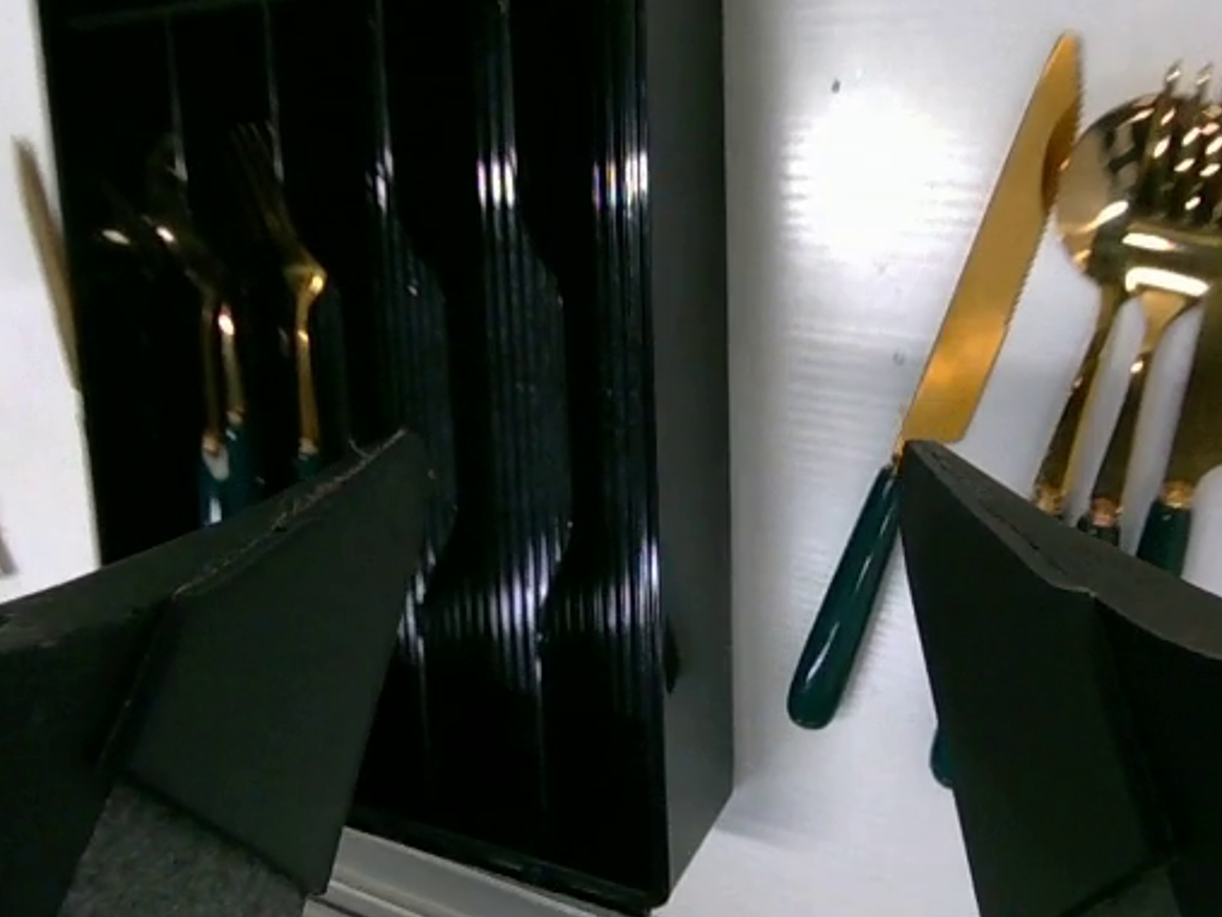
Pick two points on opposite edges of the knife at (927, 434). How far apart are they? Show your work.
Physical size ~ 19.0 cm
Endpoints: (806, 728), (1079, 70)
Size in pixels = sqrt((1079 - 806)**2 + (728 - 70)**2) = 712 px
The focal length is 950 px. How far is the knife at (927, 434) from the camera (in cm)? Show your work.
Distance = focal length * physical size / size in pixels = 950 * 19.0 / 712 = 25.4 cm
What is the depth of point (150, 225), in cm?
33.4
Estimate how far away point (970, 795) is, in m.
0.110
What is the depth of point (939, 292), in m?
0.247
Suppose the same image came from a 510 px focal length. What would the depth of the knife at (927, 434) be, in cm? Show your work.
Distance = focal length * physical size / size in pixels = 510 * 19.0 / 712 = 13.6 cm
